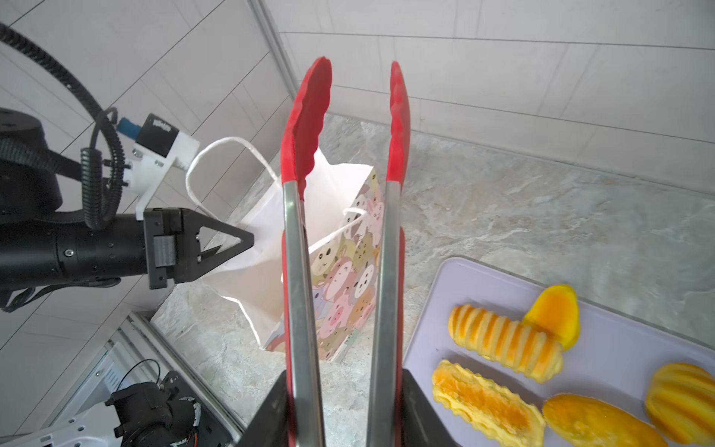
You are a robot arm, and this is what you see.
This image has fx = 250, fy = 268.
If the robot turns its camera a little to the left, does the tray located at (x=614, y=359) move toward the middle of the view? no
Would the tray located at (x=614, y=359) be right of centre in a horizontally flipped copy of this image? no
If you covered the half of the photo that doesn't show the crusty loaf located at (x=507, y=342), which half would stay visible, left or right? right
